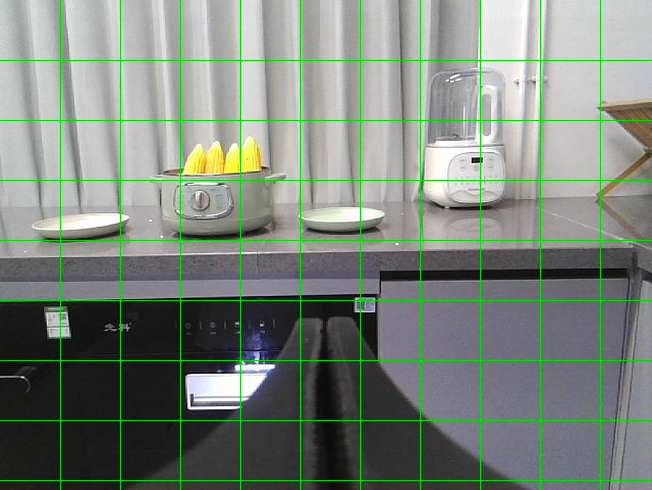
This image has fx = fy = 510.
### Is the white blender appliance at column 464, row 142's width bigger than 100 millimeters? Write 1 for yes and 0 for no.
1

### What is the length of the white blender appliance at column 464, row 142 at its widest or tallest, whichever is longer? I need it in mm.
Looks like 355 millimeters.

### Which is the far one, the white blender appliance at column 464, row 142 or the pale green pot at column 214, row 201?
The white blender appliance.

